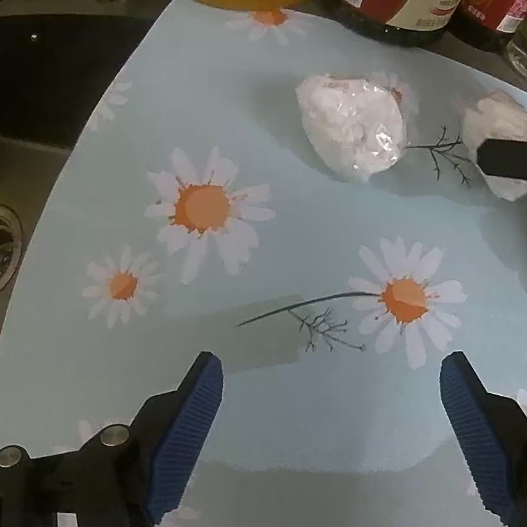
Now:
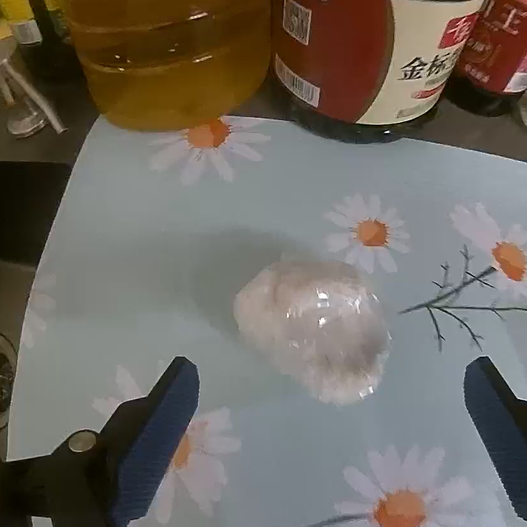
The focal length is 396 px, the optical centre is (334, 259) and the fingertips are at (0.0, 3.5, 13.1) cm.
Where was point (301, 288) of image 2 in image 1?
[352, 81]
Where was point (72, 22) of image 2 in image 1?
out of view
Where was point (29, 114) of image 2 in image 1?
out of view
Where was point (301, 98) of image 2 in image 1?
[348, 1]
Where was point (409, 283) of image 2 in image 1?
[417, 131]
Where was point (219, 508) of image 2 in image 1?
[246, 269]
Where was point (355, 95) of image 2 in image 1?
[389, 1]
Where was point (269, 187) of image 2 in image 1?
[316, 54]
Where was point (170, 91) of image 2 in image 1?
out of view
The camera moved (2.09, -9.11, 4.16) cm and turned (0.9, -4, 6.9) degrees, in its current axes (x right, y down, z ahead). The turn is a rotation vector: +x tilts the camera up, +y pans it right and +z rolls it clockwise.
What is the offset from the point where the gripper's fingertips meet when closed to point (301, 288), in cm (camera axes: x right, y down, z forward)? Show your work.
Same point in image 1: (352, 81)
Lens distortion: too large to triangulate
Estimated depth ≈ 12.9 cm
Right of the camera = (x - centre x) * depth / focal length = (301 - 334) * 12.9 / 396 = -1.1 cm
Down from the camera = (y - centre y) * depth / focal length = (288 - 259) * 12.9 / 396 = 0.9 cm
From the fingertips = (right, down, depth) - fingertips = (-1.1, 0.9, 12.9) - (0.0, 3.5, 13.1) = (-1.1, -2.6, -0.2) cm
Between the fingers? no
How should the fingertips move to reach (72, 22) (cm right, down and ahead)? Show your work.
Same point in image 1: out of view, so can't triangulate
Estimated depth ≈ 12.9 cm
Right of the camera ≈ -12.2 cm
Down from the camera ≈ -11.0 cm
From the fingertips = (right, down, depth) - fingertips = (-12.2, -11.0, 12.9) - (0.0, 3.5, 13.1) = (-12.2, -14.5, -0.2) cm
Between the fingers? no
